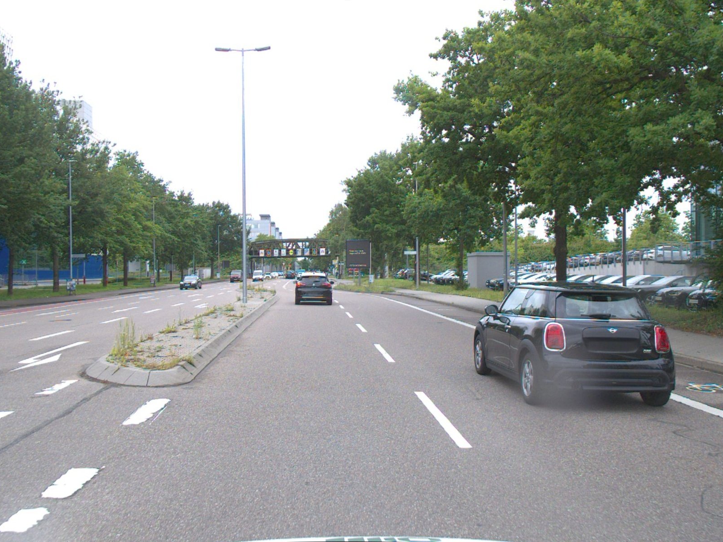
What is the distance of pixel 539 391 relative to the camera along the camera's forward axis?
27.6ft

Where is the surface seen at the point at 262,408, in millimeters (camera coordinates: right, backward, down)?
(-1108, -8114, 1463)

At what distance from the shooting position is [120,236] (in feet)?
255

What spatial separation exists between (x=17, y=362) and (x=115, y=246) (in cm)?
6676

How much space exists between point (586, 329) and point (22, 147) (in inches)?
1827

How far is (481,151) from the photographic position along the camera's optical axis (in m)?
28.0

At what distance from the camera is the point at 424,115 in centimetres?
2830

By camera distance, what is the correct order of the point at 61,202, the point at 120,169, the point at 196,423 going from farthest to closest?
the point at 120,169 > the point at 61,202 > the point at 196,423

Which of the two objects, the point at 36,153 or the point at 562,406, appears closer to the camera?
the point at 562,406

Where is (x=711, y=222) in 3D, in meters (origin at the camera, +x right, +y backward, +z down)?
(8.63, -18.20, -1.15)

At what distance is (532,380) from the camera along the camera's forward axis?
8.74 m

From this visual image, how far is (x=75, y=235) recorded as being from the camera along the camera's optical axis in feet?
229

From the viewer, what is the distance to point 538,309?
8.74m

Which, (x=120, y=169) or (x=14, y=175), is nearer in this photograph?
(x=14, y=175)

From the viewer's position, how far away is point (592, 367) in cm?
777

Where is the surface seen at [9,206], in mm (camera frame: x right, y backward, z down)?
(-21751, -44581, -3808)

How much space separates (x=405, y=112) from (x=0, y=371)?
1957 cm

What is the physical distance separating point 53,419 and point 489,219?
42420 mm

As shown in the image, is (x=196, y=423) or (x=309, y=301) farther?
(x=309, y=301)

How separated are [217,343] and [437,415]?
22.5 feet

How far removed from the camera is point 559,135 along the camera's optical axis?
1879cm

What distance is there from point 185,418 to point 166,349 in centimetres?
511

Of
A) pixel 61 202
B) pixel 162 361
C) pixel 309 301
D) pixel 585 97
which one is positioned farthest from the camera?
pixel 61 202
